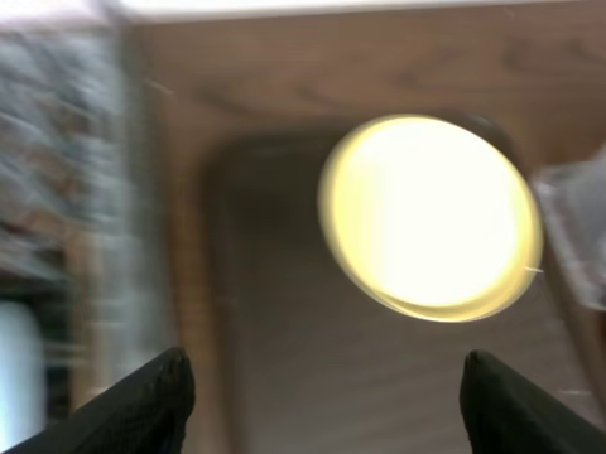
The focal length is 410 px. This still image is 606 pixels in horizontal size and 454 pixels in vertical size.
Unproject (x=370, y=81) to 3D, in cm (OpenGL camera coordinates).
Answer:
(6.8, 14.7, -41.0)

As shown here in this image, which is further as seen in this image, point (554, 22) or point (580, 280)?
point (554, 22)

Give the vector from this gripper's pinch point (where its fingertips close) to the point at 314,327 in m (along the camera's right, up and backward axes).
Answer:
(0.006, -0.043, -0.221)

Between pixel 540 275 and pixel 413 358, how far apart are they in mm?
142

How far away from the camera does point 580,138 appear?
413 mm

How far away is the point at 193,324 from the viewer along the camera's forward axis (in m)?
0.307

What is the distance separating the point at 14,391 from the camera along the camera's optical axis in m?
0.189

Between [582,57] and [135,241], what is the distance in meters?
0.514

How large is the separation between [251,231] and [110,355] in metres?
0.134

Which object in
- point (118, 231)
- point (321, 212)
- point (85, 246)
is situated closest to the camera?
point (118, 231)

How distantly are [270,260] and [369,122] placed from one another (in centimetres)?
16.3

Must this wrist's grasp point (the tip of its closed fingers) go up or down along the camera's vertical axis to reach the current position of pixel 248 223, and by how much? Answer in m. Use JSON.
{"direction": "up", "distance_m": 0.036}

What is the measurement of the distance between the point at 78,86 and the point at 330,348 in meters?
0.298

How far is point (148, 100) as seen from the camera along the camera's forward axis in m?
0.370

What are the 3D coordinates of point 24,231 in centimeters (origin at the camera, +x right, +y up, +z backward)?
(-20.4, -0.3, -30.7)

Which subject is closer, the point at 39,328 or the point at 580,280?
the point at 39,328

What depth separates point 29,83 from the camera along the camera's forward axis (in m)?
0.345

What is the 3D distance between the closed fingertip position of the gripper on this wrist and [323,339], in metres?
0.225

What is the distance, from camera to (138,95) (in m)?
0.349

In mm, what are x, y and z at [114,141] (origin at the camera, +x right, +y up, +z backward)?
(-125, 56, -276)

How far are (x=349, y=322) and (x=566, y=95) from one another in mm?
352

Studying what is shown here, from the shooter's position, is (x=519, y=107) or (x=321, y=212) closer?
(x=321, y=212)

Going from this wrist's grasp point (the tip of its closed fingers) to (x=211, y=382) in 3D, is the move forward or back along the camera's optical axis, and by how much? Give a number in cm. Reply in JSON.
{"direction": "forward", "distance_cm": 19.9}

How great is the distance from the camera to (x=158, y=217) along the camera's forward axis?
13.01 inches

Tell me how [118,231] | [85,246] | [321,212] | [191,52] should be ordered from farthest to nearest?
[191,52]
[321,212]
[85,246]
[118,231]

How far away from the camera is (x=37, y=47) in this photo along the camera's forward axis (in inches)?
13.83

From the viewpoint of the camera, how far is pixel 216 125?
14.61 inches
